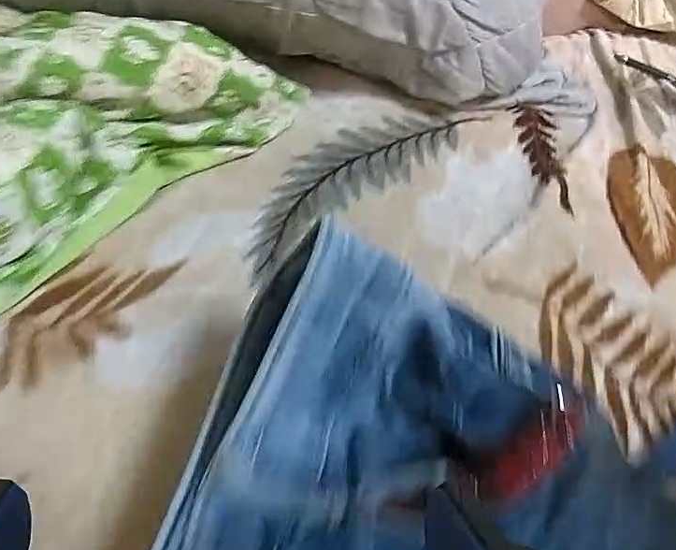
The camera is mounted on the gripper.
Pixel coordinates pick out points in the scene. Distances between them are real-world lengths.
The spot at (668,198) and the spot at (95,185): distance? 0.45 m
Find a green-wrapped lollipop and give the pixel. I don't see the green-wrapped lollipop anywhere in the frame.
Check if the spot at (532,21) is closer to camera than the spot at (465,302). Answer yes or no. no
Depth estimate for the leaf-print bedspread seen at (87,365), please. 0.27 m
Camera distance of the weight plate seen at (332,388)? I can't find the weight plate in this picture.
